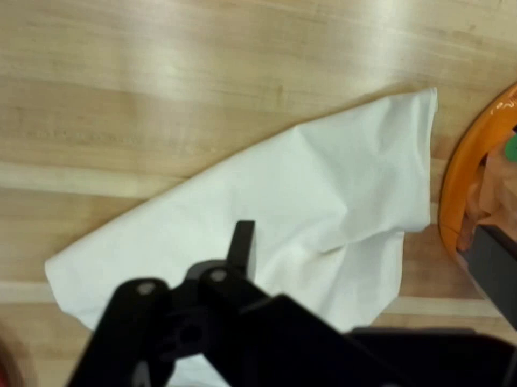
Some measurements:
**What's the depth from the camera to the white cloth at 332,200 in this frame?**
Roughly 0.397 metres from the viewpoint.

